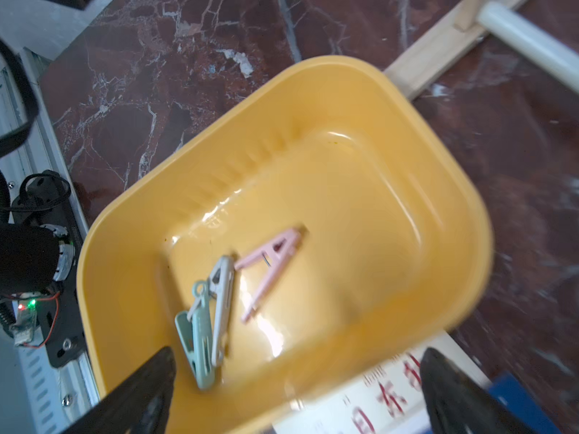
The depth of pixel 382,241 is 0.183 m.
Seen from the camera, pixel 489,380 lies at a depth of 0.154 m.
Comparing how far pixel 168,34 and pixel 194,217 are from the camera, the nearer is pixel 194,217.
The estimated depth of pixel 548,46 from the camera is 0.155 m.
